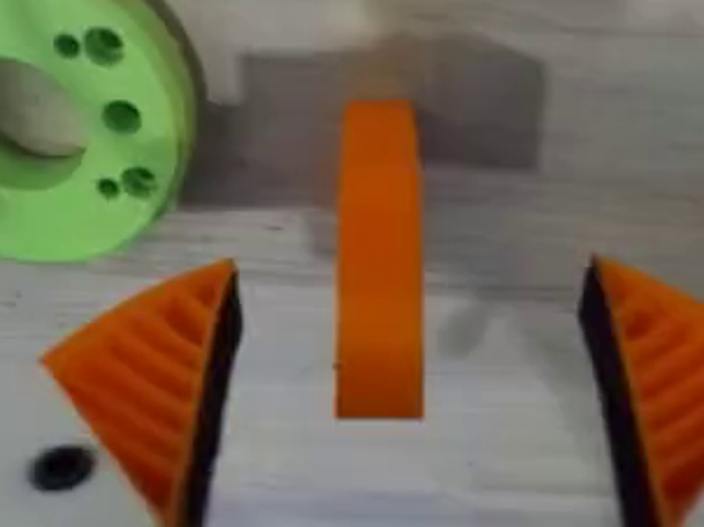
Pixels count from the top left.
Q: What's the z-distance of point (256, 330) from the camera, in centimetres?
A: 28.6 centimetres
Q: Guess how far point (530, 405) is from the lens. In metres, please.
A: 0.303 metres
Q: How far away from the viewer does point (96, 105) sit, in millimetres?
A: 222 millimetres
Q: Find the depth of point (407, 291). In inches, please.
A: 7.5 inches
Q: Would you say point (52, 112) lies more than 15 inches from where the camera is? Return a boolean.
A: false
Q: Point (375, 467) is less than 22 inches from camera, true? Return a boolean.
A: true
